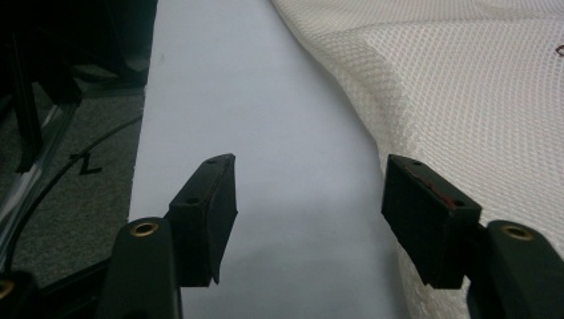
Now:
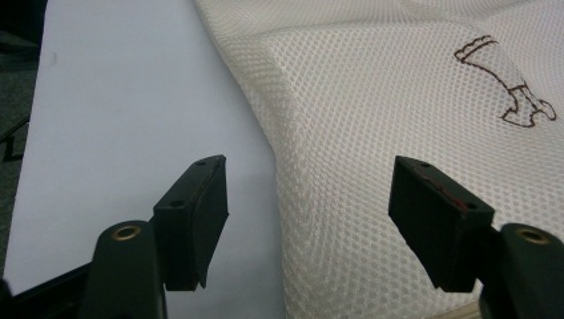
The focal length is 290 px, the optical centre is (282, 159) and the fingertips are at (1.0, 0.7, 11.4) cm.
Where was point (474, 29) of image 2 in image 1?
out of view
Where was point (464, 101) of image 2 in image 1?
out of view
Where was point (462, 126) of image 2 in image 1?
out of view
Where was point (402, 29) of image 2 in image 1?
[497, 25]
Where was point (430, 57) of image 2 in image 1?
[528, 53]
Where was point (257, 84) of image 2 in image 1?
[357, 73]
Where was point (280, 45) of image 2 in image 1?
[375, 38]
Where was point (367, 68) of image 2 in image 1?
[468, 61]
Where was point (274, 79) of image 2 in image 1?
[376, 66]
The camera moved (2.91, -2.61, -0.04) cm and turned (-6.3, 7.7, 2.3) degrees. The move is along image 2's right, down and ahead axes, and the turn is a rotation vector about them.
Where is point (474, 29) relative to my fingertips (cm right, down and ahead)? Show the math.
Match in image 1: out of view, so can't triangulate
Depth by eye ≈ 21.4 cm
Right of the camera ≈ 14.4 cm
Down from the camera ≈ -9.7 cm
From the fingertips = (right, down, depth) - fingertips = (14.4, -9.7, 21.4) - (1.0, 0.7, 11.4) = (13.4, -10.4, 10.0) cm
Would closing now pinch that exact spot? no
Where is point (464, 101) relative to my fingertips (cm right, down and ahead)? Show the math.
Match in image 1: out of view, so can't triangulate
Depth by eye ≈ 19.4 cm
Right of the camera ≈ 12.4 cm
Down from the camera ≈ -3.9 cm
From the fingertips = (right, down, depth) - fingertips = (12.4, -3.9, 19.4) - (1.0, 0.7, 11.4) = (11.4, -4.6, 8.0) cm
Would closing now pinch that exact spot? no
